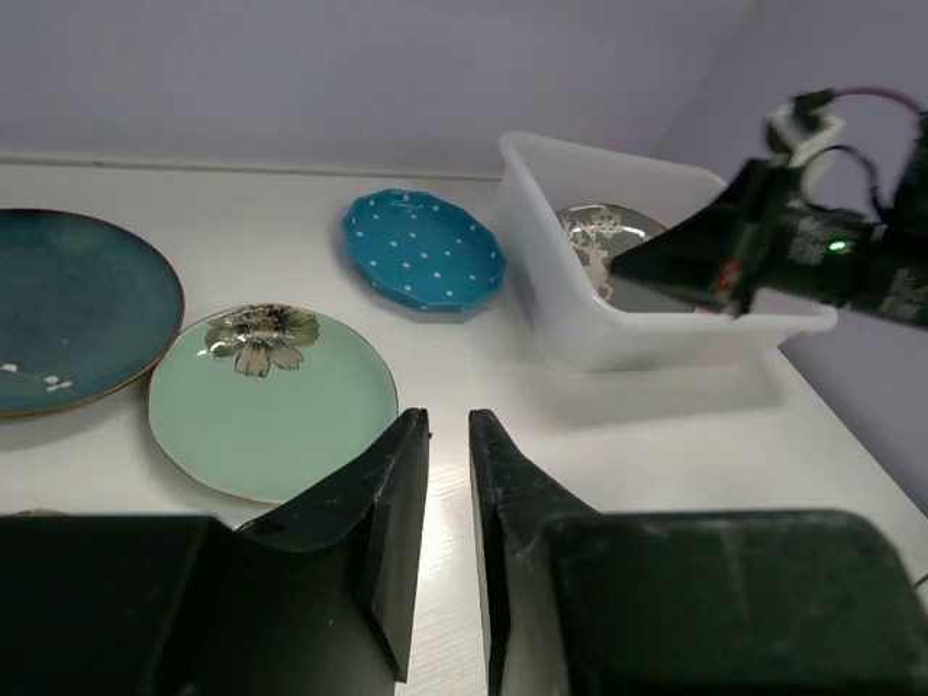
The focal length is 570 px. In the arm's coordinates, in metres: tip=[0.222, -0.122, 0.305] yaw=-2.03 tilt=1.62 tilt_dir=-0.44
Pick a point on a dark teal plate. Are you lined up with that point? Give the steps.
Dark teal plate: pixel (92, 300)
Spot straight below the gripper: (298, 679)
Offset right in the image ≈ -0.220 m
Offset up in the image ≈ 0.260 m
Image right, in the arm's axes = (cos(yaw), sin(yaw)) = (cos(-2.03), sin(-2.03)) = (-0.443, -0.896)
Image up, in the arm's axes = (-sin(yaw), cos(yaw)) = (0.896, -0.443)
Move = offset right × image right + offset up × image up = -0.220 × (-0.443, -0.896) + 0.260 × (0.896, -0.443) = (0.330, 0.082) m
New position = tip + move = (0.222, -0.122) + (0.330, 0.082) = (0.552, -0.040) m
Length of the move = √(0.330² + 0.082²) = 0.340 m
Lined up (within 0.02 m)? 0.340 ≥ 0.02, so no
